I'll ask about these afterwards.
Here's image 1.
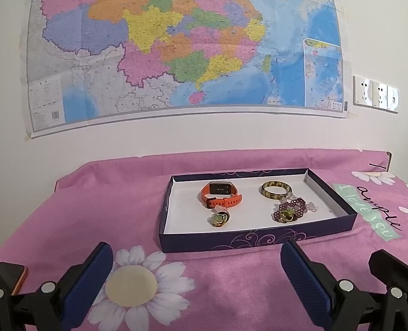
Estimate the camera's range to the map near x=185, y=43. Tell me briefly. It's 424 millimeters away.
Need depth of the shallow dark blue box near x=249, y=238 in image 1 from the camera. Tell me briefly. That's 250 millimeters.
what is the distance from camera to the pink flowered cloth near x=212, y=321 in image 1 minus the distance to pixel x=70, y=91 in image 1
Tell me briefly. Depth difference is -285 millimeters.
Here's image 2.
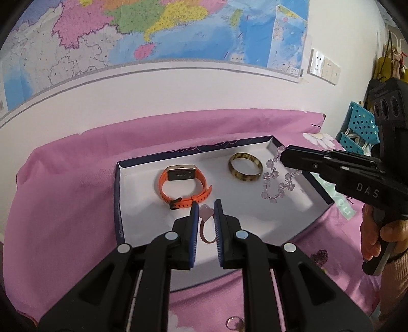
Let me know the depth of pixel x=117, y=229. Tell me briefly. Roughly 139 millimeters from the viewpoint.
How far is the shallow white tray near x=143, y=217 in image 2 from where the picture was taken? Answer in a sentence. The shallow white tray near x=143, y=217 in image 2 sits about 183 millimeters away.
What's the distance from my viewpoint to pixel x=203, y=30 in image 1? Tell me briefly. 413 millimeters.
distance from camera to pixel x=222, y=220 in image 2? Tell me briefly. I'd say 93 millimeters.
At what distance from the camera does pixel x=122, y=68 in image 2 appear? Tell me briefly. 211 millimeters.
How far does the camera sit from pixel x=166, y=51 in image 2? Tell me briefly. Maybe 221 millimeters.
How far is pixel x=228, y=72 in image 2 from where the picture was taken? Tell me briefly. That's 291 millimeters.
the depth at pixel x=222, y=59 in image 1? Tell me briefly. Estimated at 442 millimeters.
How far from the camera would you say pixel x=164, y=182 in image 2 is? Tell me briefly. Maybe 225 millimeters.
